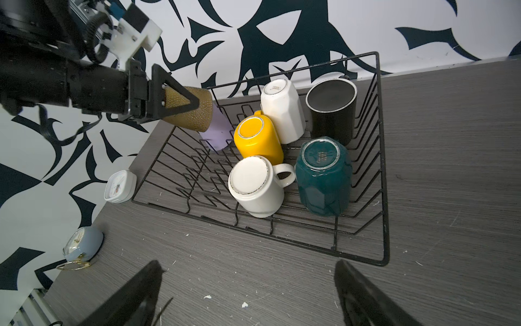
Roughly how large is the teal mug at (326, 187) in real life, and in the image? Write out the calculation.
Actual size ≈ 12.1 cm
Edges: (317, 138), (332, 215)
Size in pixels = √((332 - 317)² + (215 - 138)²) = 78 px
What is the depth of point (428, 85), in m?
0.385
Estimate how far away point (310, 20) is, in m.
0.436
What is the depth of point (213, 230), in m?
0.405
